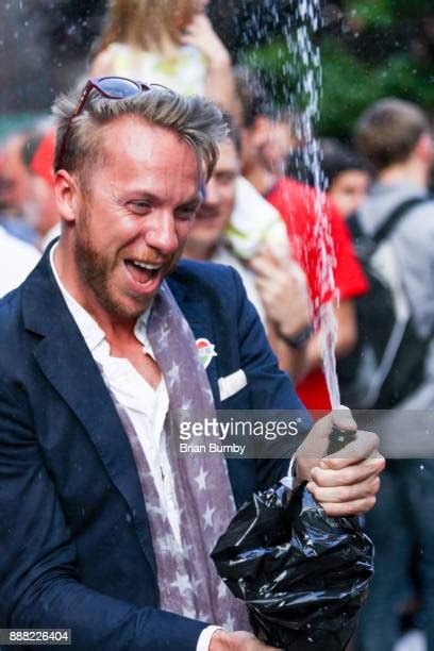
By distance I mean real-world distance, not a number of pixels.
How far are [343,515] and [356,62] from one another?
1052 millimetres

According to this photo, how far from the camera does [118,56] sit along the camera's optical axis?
2.44 metres

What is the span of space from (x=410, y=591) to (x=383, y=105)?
108cm

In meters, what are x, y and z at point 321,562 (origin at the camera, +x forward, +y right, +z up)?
(1.79, 0.15, -0.35)

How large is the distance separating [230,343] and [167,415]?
16 centimetres

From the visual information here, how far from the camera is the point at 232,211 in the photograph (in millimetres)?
2549

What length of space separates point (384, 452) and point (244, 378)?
44 centimetres

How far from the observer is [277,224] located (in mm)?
2516

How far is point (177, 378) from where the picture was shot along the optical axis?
2006 millimetres

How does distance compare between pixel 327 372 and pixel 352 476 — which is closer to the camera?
pixel 352 476

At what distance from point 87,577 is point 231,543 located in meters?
0.28

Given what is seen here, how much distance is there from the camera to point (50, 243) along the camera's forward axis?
204 centimetres

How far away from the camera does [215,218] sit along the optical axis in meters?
2.54

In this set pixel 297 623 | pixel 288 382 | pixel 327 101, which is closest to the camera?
pixel 297 623

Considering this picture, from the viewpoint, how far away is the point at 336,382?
2455 millimetres

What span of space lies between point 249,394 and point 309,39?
786 mm

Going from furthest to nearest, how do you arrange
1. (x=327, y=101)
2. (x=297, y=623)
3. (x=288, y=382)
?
(x=327, y=101)
(x=288, y=382)
(x=297, y=623)

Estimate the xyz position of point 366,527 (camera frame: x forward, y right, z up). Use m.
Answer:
(2.65, 0.33, -0.44)

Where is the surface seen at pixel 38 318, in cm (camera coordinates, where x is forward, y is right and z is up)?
(191, -28, 1)

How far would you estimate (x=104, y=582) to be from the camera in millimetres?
1931

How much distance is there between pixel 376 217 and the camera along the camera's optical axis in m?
2.64

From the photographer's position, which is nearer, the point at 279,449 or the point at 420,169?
the point at 279,449

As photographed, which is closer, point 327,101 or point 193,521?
point 193,521
